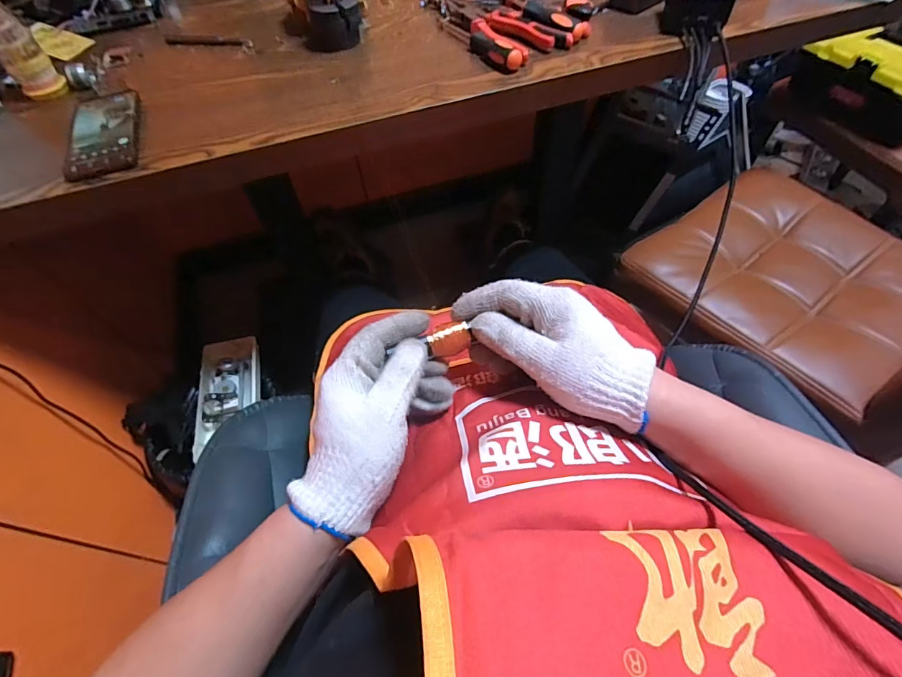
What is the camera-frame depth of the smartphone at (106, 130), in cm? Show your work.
Edge pixels: (102, 95), (101, 176)
Real size across the line of sight ≈ 9.5 cm
Size in pixels = √((102 - 101)² + (176 - 95)²) = 81 px
Focal length ≈ 440 px
Distance = focal length · real size / size in pixels = 440 · 9.5 / 81 = 51.6 cm
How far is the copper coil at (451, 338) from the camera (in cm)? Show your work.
Edge pixels: (427, 349), (471, 333)
Real size across the line of sight ≈ 3.6 cm
Size in pixels = √((471 - 427)² + (349 - 333)²) = 47 px
Distance = focal length · real size / size in pixels = 440 · 3.6 / 47 = 33.7 cm
